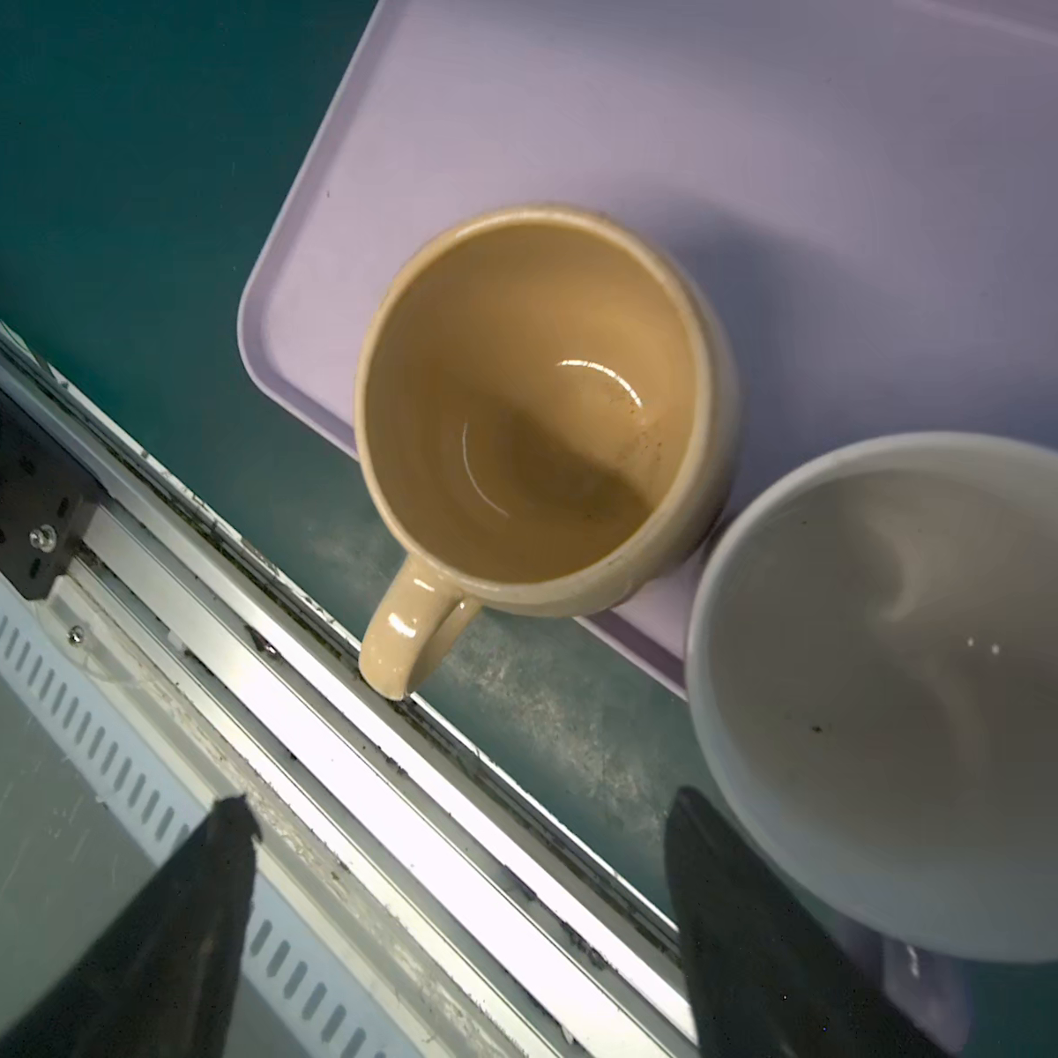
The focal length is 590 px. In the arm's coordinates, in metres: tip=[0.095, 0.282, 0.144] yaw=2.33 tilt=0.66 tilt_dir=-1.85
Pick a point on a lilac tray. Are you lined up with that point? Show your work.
Lilac tray: at (967, 204)
Spot straight below the gripper: (573, 665)
Gap right in the image ≈ 0.125 m
Gap up in the image ≈ 0.139 m
Image right, in the arm's axes = (cos(yaw), sin(yaw)) = (cos(2.33), sin(2.33)) = (-0.688, 0.725)
Image up, in the arm's axes = (-sin(yaw), cos(yaw)) = (-0.725, -0.688)
Move = gap right * image right + gap up * image up = 0.125 * (-0.688, 0.725) + 0.139 * (-0.725, -0.688) = (-0.187, -0.005) m
Goal = tip + move = (0.095, 0.282) + (-0.187, -0.005) = (-0.092, 0.277) m
Distance to move = sqrt((-0.187)^2 + (-0.005)^2) = 0.187 m
Lined up (within 0.02 m)? 0.187 >= 0.02, so no
